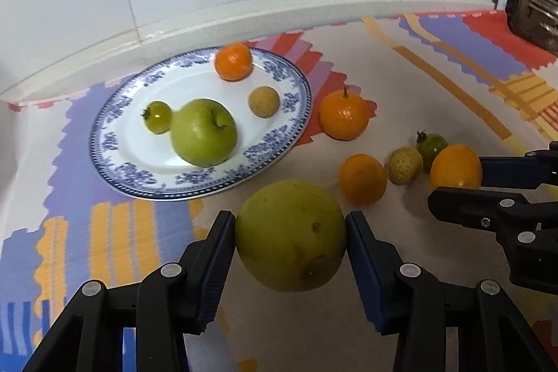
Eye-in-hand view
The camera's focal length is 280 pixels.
**If the brown round fruit at (263,102) is nudged a bit to the right in the camera view, does the horizontal gap between it and the small green tomato at (158,116) shrink? Return JSON.**
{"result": "no"}

**If image x increased to the left instead, would the x of the green apple minus the x of the small yellowish fruit at (405,165) be positive or negative? Return JSON.**
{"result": "positive"}

**To tow the small yellowish fruit at (405,165) toward the nearer side edge of the picture, do you pull it right? Return JSON.**
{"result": "yes"}

**Which of the brown round fruit at (263,102) or the large yellow-green fruit at (291,235) survives longer if the picture is cropped downward from its top? Return JSON.**
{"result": "the large yellow-green fruit"}

**Sharing only one half of the picture, right or left, which half would mostly leave out the blue-patterned white plate at (119,127)? Return JSON.**
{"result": "right"}

**If this photo were mirrored side-to-side, on which side of centre would the small green tomato at (158,116) be: left or right? Return JSON.**
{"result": "right"}

